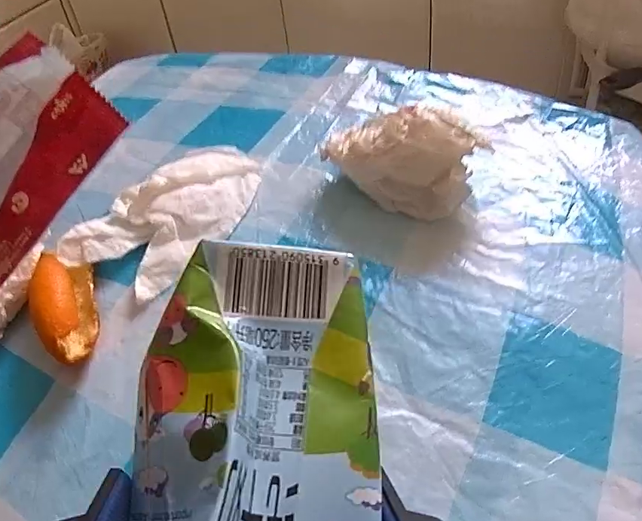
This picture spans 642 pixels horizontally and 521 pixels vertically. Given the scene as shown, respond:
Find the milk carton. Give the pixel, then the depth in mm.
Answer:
(253,506), 82 mm

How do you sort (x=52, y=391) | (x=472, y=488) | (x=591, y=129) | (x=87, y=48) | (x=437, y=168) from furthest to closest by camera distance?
(x=87, y=48)
(x=591, y=129)
(x=437, y=168)
(x=52, y=391)
(x=472, y=488)

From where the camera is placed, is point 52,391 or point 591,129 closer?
point 52,391

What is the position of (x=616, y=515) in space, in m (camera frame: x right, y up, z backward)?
(0.112, -0.081, -0.124)

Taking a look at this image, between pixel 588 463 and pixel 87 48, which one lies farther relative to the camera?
pixel 87 48

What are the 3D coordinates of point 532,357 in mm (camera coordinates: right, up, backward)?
(87, -35, -173)

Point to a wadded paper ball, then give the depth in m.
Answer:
[405,168], 0.216 m

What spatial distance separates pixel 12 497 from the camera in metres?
0.13

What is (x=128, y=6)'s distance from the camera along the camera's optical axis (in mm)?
1173

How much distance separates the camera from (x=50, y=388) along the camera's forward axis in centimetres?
16.9

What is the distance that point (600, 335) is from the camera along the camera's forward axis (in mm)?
177

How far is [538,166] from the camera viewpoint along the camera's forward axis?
257mm

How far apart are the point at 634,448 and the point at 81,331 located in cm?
23.2

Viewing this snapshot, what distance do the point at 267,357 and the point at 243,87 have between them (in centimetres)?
29.2

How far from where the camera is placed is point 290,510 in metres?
0.08

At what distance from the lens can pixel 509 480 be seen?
0.454 feet

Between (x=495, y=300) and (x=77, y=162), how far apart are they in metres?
0.17

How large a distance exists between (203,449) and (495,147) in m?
0.25

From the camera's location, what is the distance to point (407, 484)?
0.459 feet
